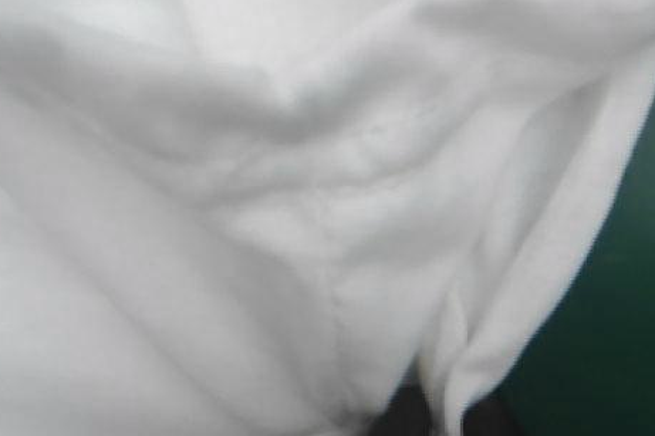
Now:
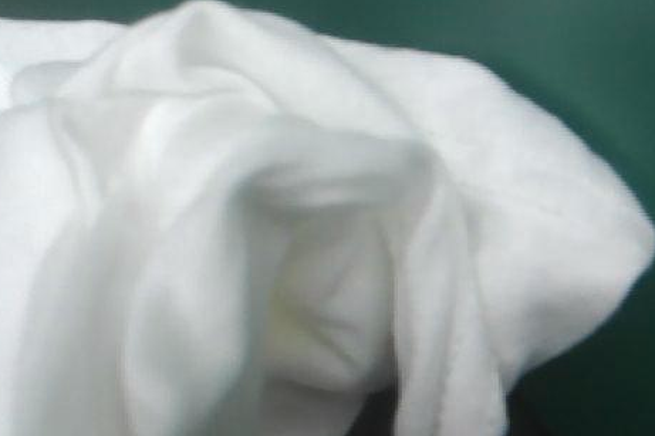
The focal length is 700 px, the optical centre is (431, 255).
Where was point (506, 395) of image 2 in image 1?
on the gripper
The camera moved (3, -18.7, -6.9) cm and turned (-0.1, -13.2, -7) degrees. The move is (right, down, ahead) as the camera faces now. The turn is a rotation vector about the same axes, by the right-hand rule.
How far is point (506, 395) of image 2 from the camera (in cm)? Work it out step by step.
In image 1: it moves with the camera, so can't triangulate
Estimated depth ≈ 10.5 cm
